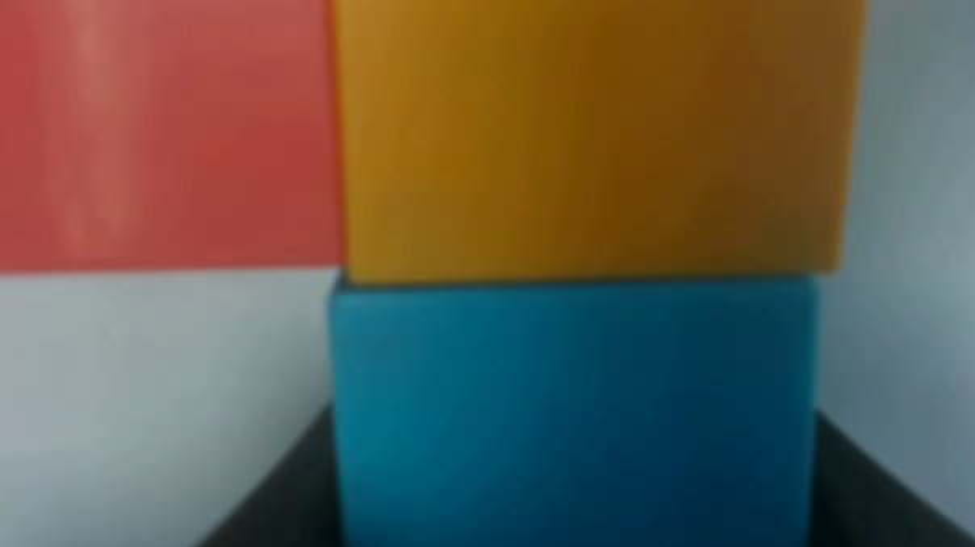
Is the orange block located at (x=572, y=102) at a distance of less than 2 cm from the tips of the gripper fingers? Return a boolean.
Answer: False
